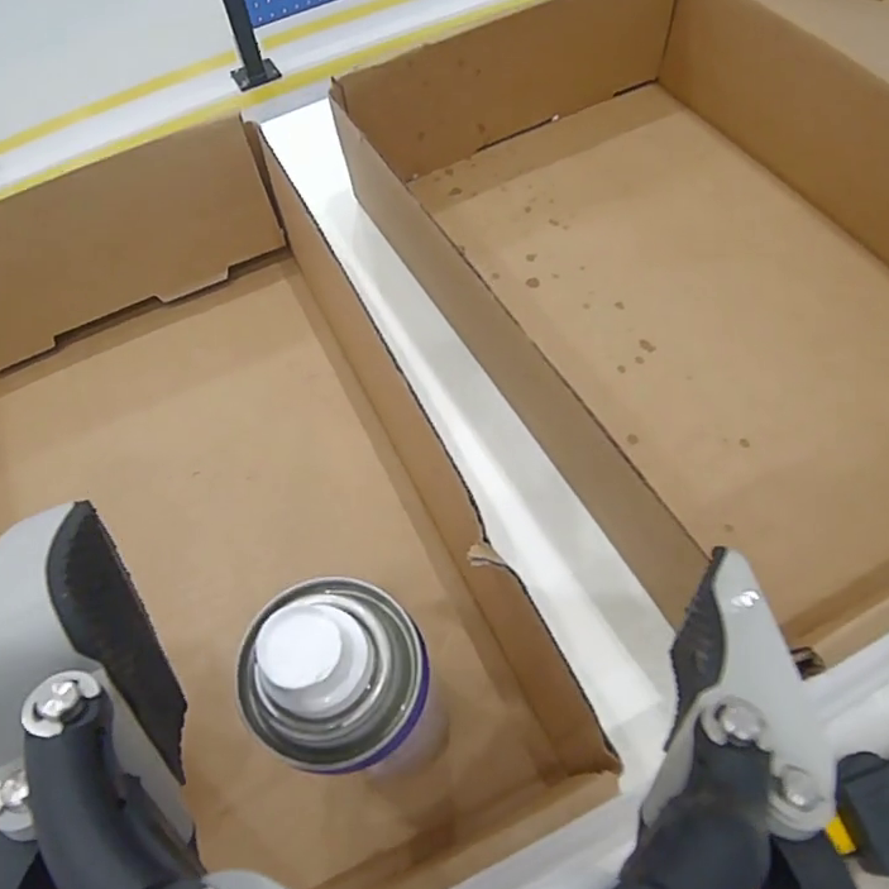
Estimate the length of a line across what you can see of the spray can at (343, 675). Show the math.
Physical size ≈ 4.3 cm
Opposite edges: (236, 684), (431, 669)
Apparent size = √((431 − 236)² + (684 − 669)²) = 196 px
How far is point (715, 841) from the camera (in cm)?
7.2
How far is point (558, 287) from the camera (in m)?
0.299
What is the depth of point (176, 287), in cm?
30.7
